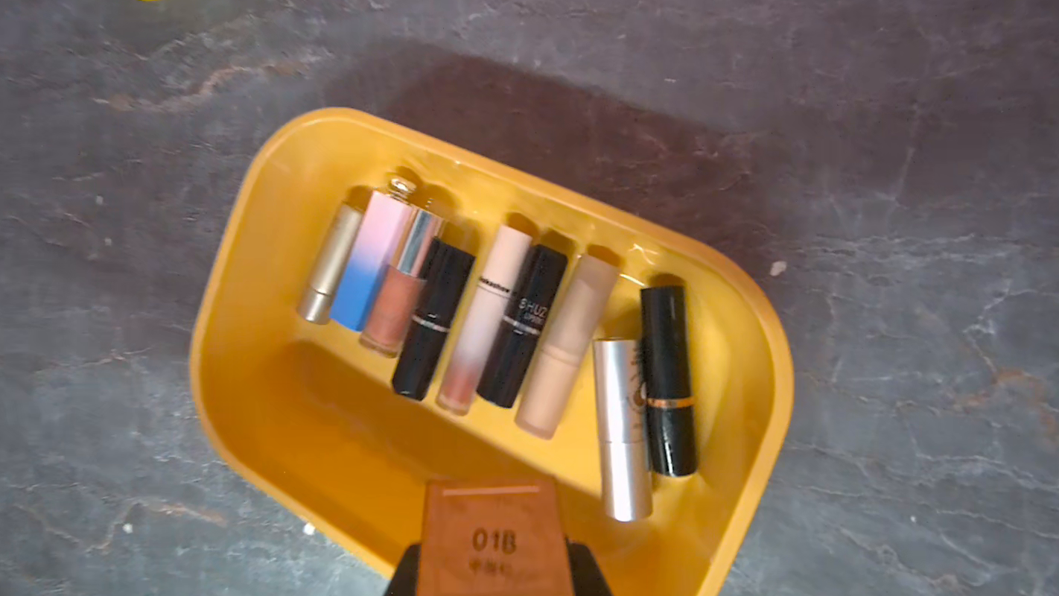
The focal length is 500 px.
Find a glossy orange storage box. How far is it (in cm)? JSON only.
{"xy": [308, 422], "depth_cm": 27.7}
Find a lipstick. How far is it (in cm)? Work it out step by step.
Pixel: (527, 311)
Edge pixels: (491, 402), (550, 249)
Span in the image = √((550 - 491)² + (402 - 249)²) = 164 px
Actual span ≈ 7.5 cm
Depth = focal length · actual span / span in the image = 500 · 7.5 / 164 = 22.9 cm
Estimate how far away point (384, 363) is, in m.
0.283
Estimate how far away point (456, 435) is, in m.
0.270
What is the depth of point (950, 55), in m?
0.214
